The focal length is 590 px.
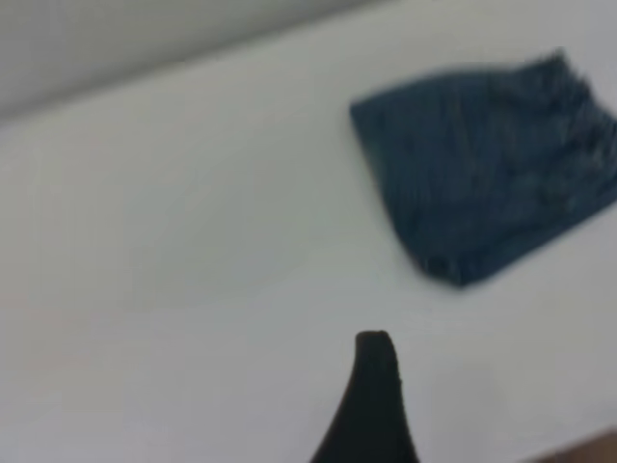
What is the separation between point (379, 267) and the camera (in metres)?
0.61

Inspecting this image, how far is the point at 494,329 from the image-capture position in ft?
1.89

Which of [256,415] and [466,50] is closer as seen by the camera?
[256,415]

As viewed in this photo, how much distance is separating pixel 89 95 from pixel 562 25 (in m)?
0.60

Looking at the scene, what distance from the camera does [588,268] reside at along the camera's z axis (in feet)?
1.98

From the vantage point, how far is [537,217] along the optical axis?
610 mm

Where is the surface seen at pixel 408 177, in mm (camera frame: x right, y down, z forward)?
(99, -64, 625)

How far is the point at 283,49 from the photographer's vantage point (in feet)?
2.53

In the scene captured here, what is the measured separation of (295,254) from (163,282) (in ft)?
0.46

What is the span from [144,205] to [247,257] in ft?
0.45

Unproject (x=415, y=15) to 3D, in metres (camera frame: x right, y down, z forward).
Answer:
(0.133, -0.293, 0.781)

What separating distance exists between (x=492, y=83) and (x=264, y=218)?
304mm

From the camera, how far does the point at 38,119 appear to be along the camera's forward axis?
729 millimetres

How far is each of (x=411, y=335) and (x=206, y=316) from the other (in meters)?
0.20

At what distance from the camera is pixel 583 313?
58.1 centimetres

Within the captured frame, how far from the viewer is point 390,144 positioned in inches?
25.75

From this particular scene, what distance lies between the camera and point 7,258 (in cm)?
62.9

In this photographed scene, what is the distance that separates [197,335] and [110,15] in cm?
37.7

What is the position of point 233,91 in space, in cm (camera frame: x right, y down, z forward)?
(-10.1, -18.4, 73.9)
